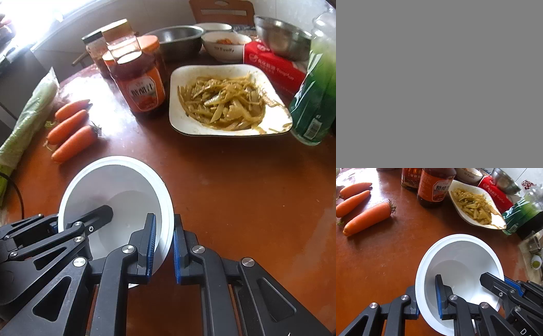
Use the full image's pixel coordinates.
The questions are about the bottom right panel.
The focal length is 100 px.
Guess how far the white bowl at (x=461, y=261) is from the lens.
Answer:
13.6 cm
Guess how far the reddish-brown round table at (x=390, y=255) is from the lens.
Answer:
14.9 cm
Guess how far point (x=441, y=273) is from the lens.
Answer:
13.0 cm
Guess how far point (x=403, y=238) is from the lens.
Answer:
16.6 cm
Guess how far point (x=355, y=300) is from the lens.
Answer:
10.4 cm
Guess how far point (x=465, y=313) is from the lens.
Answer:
6.2 cm
